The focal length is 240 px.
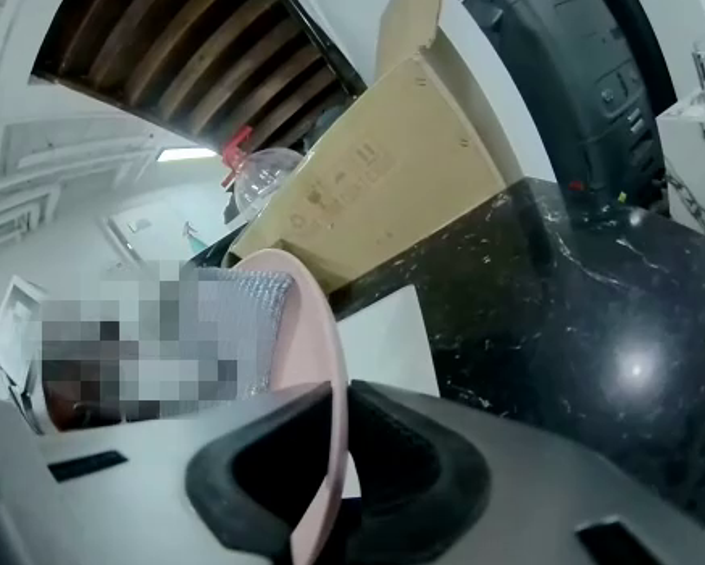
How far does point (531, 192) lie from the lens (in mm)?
340

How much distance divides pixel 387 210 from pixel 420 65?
252mm

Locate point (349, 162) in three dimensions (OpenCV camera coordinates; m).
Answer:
(-0.005, -0.204, 0.385)

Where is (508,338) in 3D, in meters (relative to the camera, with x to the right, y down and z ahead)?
(0.141, 0.052, 0.197)

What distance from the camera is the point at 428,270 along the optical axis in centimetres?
37.8

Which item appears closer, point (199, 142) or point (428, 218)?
point (428, 218)

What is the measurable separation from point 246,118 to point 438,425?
2.37 metres

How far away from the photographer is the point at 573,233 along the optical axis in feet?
0.73

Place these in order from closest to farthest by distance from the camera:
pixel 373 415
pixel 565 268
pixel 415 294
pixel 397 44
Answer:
pixel 373 415
pixel 565 268
pixel 415 294
pixel 397 44

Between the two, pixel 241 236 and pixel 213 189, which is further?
pixel 213 189

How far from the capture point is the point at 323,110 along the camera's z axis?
2.04 metres

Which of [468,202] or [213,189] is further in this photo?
[213,189]

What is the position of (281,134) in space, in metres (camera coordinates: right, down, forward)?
(-0.721, -1.487, 2.153)

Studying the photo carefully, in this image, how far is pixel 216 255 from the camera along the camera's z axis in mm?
807

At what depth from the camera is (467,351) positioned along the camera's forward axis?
0.22 metres

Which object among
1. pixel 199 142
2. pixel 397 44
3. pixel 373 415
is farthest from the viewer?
pixel 199 142

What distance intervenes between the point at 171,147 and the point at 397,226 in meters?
3.23

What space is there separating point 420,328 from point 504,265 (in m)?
0.13

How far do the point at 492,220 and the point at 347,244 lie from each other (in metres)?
0.27

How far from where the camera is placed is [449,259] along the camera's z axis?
36.2 cm

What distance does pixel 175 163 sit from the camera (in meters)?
2.84

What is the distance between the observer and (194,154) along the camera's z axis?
8.913 ft

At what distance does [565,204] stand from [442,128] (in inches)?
8.79
